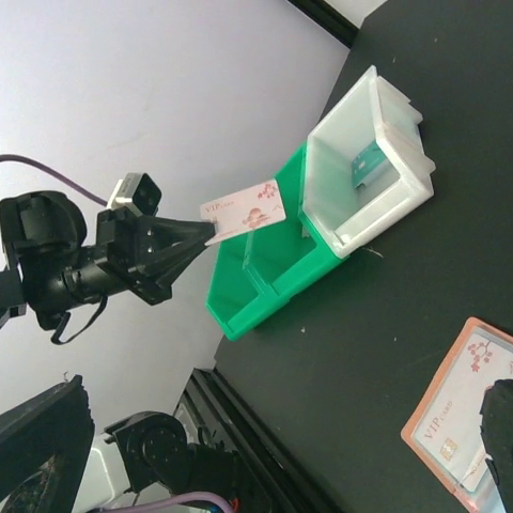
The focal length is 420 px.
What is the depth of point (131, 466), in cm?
40.3
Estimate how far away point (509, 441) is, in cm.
8.4
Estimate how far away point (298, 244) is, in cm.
59.7
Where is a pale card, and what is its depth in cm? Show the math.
Pixel: (251, 208)
Edges: (212, 222), (280, 199)
Apparent size = sqrt((280 - 212)^2 + (222 - 199)^2) = 72 px
Actual size: about 7.2 cm
Distance from the camera = focal length * actual size / apparent size = 420 * 7.2 / 72 = 42.0 cm
